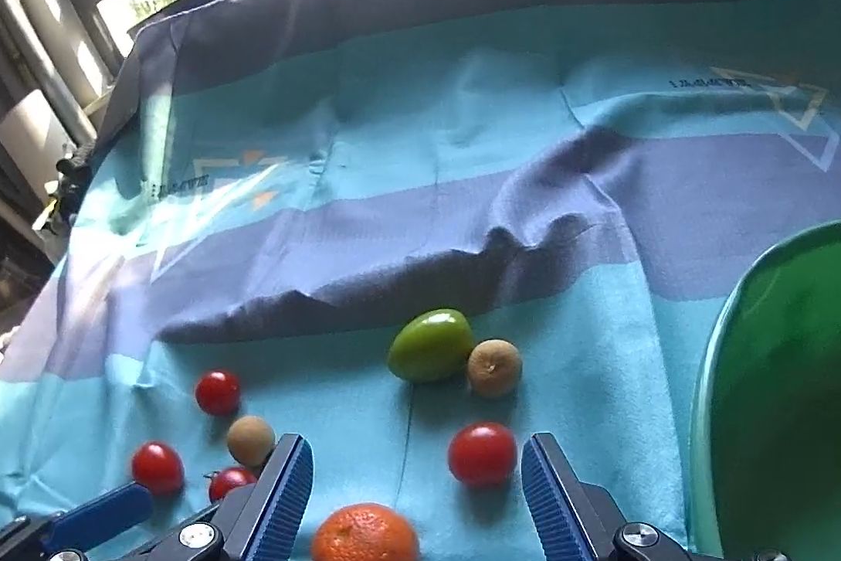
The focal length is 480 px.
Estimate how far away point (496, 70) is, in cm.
43.2
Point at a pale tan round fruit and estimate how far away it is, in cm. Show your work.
Location: (495, 364)
Edge pixels: (494, 339), (494, 397)
Size in pixels = 397 - 339 = 58 px
True size: about 2.7 cm
Depth = focal length * true size / size in pixels = 480 * 2.7 / 58 = 22.3 cm
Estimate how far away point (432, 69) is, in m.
0.452
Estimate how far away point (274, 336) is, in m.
0.278
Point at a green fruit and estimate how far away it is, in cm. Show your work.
Location: (435, 343)
Edge pixels: (387, 363), (471, 332)
Size in pixels = sqrt((471 - 387)^2 + (363 - 332)^2) = 90 px
True size: about 4.5 cm
Depth = focal length * true size / size in pixels = 480 * 4.5 / 90 = 24.0 cm
